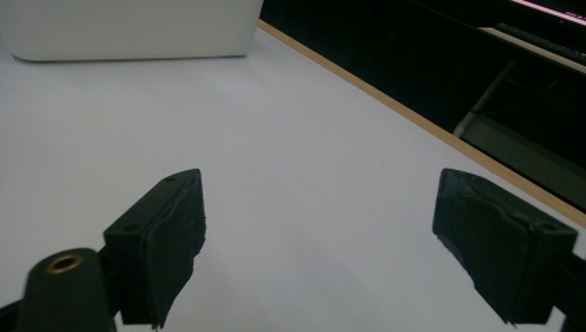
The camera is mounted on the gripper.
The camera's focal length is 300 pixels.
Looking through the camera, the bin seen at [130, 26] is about 305mm away.
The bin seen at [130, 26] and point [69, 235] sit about 233mm from each other.
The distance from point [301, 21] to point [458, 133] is 996mm.
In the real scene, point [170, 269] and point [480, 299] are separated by 230mm, point to point.
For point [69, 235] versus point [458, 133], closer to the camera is point [69, 235].
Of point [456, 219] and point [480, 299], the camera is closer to point [456, 219].
